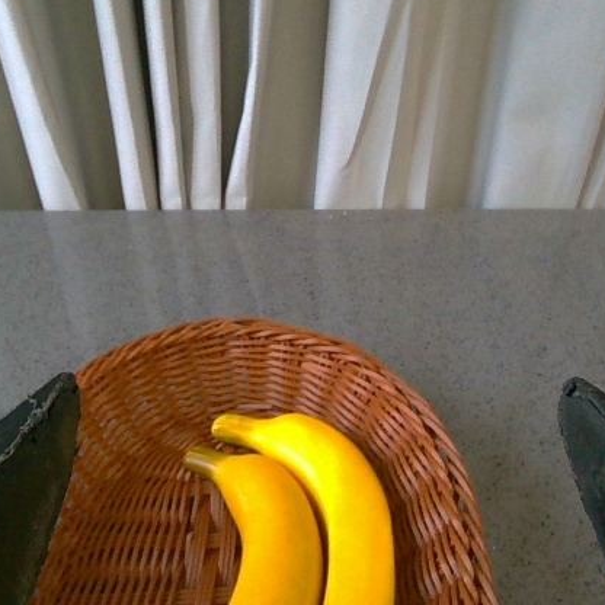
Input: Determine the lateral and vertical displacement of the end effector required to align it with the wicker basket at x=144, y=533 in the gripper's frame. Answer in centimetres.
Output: left 8.0 cm; down 22.3 cm
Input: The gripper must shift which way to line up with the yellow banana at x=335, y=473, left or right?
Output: right
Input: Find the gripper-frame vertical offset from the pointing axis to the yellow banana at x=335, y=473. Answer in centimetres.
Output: down 18.2 cm
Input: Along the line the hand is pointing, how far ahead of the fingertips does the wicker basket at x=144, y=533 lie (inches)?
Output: around 5.0 in
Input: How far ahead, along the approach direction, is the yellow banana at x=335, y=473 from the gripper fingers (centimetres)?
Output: around 13.5 cm
